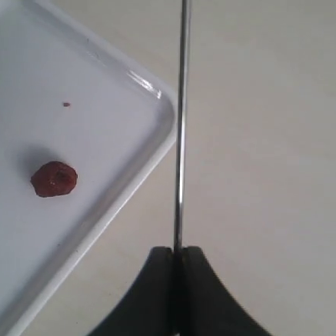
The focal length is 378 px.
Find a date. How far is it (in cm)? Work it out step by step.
Pixel: (54, 178)
Opposite edges: (47, 163), (62, 195)
Size in the image = √((62 - 47)² + (195 - 163)²) = 35 px
True size ≈ 2.3 cm
Depth = focal length × true size / size in the image = 378 × 2.3 / 35 = 24.8 cm
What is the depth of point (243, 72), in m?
0.276
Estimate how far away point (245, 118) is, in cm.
26.7
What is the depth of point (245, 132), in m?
0.265
